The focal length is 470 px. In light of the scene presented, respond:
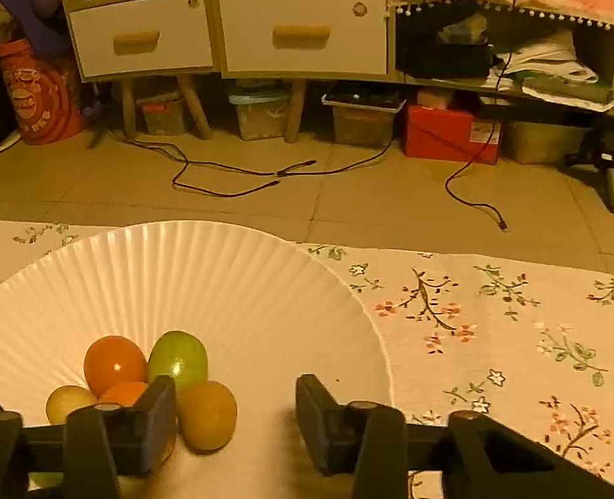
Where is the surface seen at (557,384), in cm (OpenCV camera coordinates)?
(12.8, 6.4, 20.8)

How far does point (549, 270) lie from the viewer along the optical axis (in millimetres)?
268

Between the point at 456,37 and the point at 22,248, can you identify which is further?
the point at 456,37

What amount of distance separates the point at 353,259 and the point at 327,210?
0.65 meters

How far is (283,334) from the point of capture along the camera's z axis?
209mm

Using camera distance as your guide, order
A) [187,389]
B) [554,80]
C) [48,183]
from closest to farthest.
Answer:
[187,389]
[554,80]
[48,183]

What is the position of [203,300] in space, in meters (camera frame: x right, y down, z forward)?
(-0.051, 0.026, 0.231)

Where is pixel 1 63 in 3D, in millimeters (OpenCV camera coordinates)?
(-869, -571, 1101)

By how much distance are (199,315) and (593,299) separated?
230 millimetres

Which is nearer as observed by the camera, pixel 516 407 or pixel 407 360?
pixel 516 407

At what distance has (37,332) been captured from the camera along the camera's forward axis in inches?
8.33

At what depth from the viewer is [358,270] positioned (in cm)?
27.5

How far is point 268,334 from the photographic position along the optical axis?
21.2 cm

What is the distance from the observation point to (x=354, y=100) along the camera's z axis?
1.04 metres

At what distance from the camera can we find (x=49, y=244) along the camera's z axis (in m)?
0.30

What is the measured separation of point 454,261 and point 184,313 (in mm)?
159

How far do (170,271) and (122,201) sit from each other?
0.82 meters

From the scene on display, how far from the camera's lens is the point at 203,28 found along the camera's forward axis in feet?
3.18

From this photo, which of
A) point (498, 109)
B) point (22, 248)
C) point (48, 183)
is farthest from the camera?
point (48, 183)

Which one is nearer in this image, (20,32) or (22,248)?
(22,248)

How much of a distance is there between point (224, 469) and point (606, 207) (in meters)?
1.07

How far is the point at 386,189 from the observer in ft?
3.24

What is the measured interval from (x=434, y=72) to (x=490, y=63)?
0.425 feet
